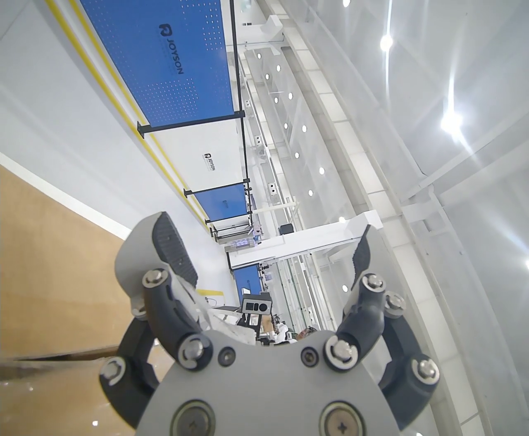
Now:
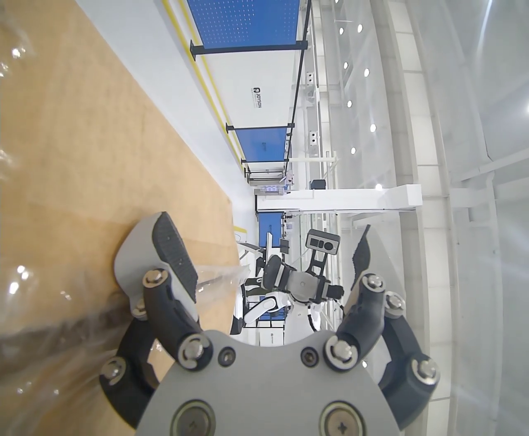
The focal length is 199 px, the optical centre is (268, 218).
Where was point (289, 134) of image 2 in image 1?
[248, 189]
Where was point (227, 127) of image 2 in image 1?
[185, 192]
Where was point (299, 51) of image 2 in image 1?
[239, 119]
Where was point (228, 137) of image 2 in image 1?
[188, 201]
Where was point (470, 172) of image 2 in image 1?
[413, 189]
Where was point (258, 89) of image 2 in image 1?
[208, 155]
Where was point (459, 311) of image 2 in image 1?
[454, 320]
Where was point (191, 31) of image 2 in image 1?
[137, 113]
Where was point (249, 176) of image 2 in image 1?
[216, 234]
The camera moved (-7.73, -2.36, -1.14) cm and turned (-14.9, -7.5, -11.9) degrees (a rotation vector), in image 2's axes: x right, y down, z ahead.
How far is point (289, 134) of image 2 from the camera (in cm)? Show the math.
Match in image 1: (248, 189)
Lens distortion: small
Without the rotation = (248, 189) rotated by (14.9, 7.5, 11.9) degrees = (286, 132)
Disparity in x = 286 - 289 = -3 px, too small to triangulate
Depth: about 335.7 cm
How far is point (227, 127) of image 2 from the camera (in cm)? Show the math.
Match in image 1: (185, 192)
Lens distortion: small
Without the rotation = (185, 192) rotated by (14.9, 7.5, 11.9) degrees = (222, 124)
Disparity in x = 222 - 227 = -5 px, too small to triangulate
Depth: about 316.1 cm
